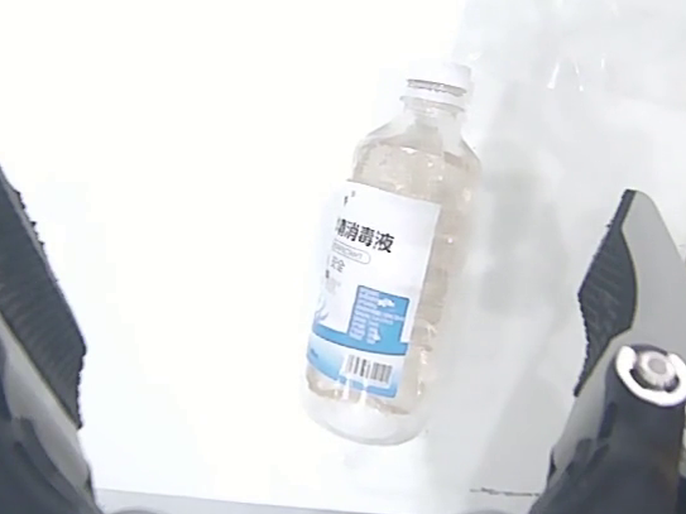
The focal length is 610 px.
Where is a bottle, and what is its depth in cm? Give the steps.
Location: (397, 251)
Opposite edges: (354, 439), (438, 63)
Apparent size = sqrt((438 - 354)^2 + (439 - 63)^2) = 385 px
True size: about 18.0 cm
Distance = focal length * true size / apparent size = 610 * 18.0 / 385 = 28.5 cm
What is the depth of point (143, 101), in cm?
34.8
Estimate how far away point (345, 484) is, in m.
0.342
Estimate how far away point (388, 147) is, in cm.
28.0
